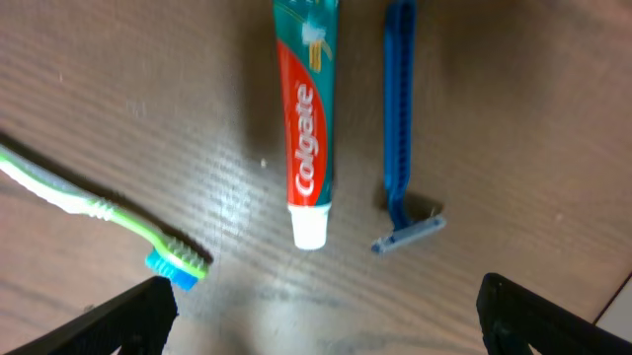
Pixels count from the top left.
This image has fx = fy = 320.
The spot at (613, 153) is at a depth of 16.9 cm.
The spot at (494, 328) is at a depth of 8.7 cm.
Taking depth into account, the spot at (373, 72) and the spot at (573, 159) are 11.8 cm apart.
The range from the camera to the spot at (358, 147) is 16.1 cm.
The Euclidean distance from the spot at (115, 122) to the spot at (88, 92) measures 1.7 cm.
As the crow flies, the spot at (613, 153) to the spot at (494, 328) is 14.7 cm.
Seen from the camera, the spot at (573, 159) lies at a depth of 16.9 cm.
